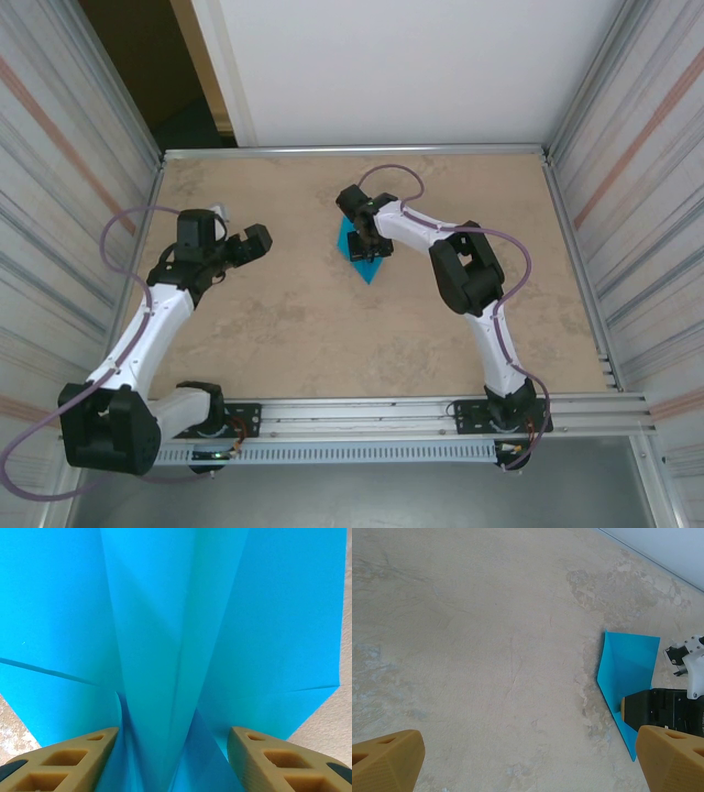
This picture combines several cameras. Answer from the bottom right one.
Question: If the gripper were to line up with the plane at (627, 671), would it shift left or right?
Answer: Right.

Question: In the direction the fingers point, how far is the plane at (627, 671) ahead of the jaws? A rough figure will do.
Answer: Approximately 10 inches.

